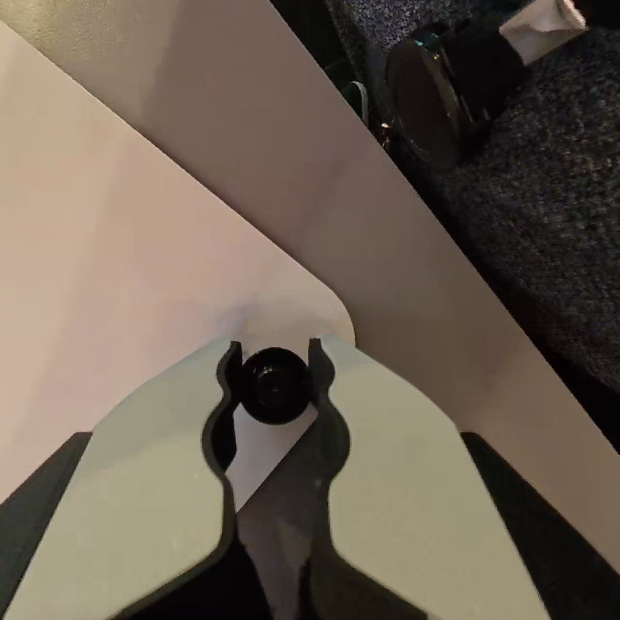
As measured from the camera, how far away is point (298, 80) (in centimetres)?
16.1

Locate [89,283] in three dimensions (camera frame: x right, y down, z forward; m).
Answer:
(-0.066, -0.006, 0.149)

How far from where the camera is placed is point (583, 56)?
10.1 cm

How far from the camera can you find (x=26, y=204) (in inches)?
6.00

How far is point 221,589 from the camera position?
2.59 inches

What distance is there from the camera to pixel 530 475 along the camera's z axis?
144mm

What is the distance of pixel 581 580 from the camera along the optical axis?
0.065 m

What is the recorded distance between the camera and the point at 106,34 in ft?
0.529

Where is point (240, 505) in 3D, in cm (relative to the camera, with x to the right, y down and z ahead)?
(-2.1, 5.9, 14.0)

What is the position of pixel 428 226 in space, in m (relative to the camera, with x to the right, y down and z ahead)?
(0.033, -0.021, 0.155)

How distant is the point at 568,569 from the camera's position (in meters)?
0.067

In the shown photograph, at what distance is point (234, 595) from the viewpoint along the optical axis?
136mm
